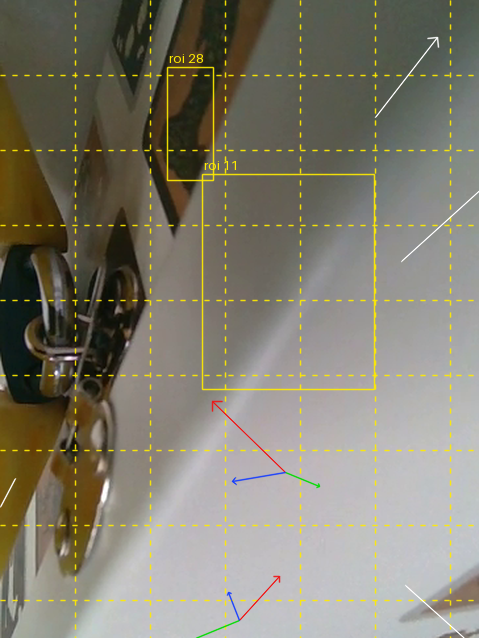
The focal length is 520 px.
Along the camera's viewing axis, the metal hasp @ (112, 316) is 7.0 centimetres out.
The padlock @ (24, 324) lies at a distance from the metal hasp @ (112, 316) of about 2.3 centimetres.
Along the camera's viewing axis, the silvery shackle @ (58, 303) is 8.1 centimetres out.
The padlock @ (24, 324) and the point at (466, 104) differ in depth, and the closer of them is the point at (466, 104).
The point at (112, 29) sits 9.2 centimetres from the camera.
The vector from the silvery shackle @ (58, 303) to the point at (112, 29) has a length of 5.1 centimetres.
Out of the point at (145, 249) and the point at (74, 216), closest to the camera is the point at (145, 249).
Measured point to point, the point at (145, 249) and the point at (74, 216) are 4.8 centimetres apart.
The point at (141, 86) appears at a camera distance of 7.6 centimetres.
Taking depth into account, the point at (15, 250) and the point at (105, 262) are 1.4 centimetres apart.
